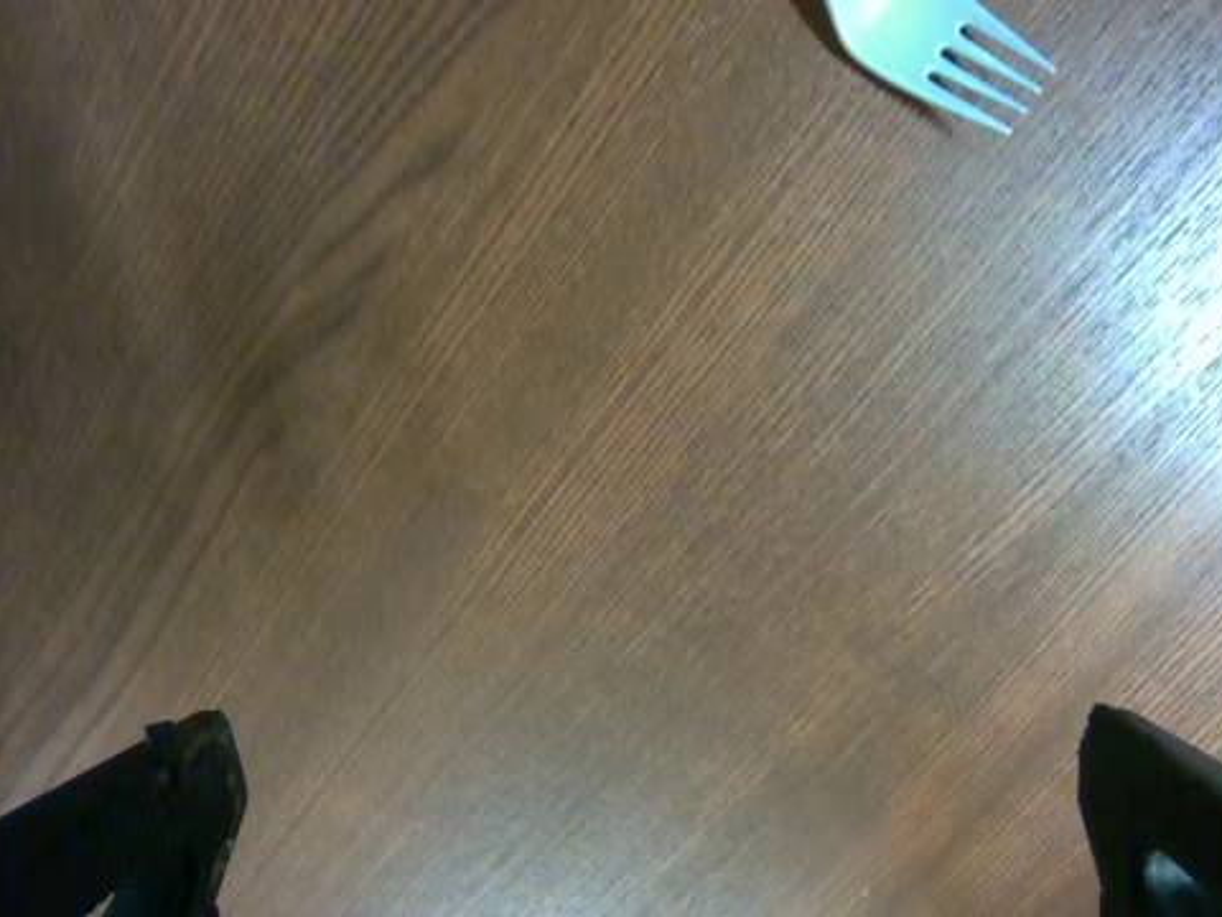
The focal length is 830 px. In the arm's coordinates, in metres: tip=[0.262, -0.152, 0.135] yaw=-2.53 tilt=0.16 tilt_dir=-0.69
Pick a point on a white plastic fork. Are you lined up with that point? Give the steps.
White plastic fork: at (905, 64)
Going straight down, the gripper lands at: (664, 439)
Gap right in the picture: about 0.058 m
Gap up in the picture: about 0.097 m
Picture right, in the arm's axes = (cos(yaw), sin(yaw)) = (cos(-2.53), sin(-2.53)) = (-0.819, -0.574)
Picture up, in the arm's axes = (-sin(yaw), cos(yaw)) = (0.574, -0.819)
Move = gap right * picture right + gap up * picture up = 0.058 * (-0.819, -0.574) + 0.097 * (0.574, -0.819) = (0.008, -0.113) m
New position = tip + move = (0.262, -0.152) + (0.008, -0.113) = (0.270, -0.265) m
Distance to move = sqrt(0.008^2 + (-0.113)^2) = 0.113 m
Lined up (within 0.02 m)? 0.113 >= 0.02, so no
